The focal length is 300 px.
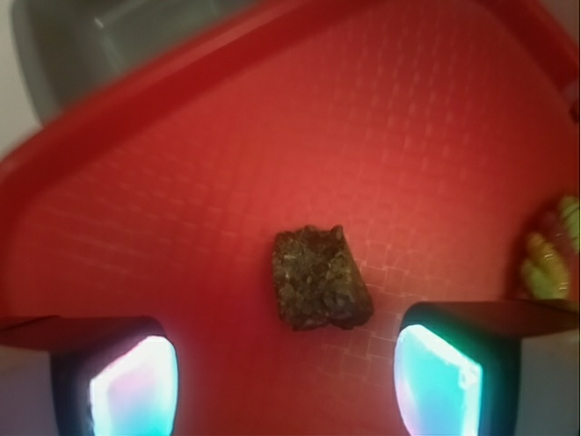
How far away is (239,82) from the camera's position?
0.435 feet

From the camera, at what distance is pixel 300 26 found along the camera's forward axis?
0.131m

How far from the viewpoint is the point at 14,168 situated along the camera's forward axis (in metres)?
0.116

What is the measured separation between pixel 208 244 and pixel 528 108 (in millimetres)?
156

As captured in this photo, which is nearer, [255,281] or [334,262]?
[334,262]

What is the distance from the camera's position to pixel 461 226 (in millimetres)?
118

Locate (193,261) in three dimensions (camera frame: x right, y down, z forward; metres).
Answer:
(-0.033, 0.015, 0.119)

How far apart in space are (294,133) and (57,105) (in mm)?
119

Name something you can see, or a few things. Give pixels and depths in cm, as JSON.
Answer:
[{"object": "rock", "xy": [320, 279], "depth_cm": 9.0}]

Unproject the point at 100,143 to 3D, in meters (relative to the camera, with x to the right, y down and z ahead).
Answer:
(-0.076, -0.034, 0.125)

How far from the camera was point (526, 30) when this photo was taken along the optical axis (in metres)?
0.128

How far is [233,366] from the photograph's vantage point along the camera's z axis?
112 mm

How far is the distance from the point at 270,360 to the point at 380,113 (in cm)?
11.1

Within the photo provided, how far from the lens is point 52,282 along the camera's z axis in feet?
0.392

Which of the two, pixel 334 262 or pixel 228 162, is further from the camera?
pixel 228 162

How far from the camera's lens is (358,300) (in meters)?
0.091

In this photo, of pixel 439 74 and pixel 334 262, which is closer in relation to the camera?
pixel 334 262

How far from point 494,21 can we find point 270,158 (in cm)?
13.5
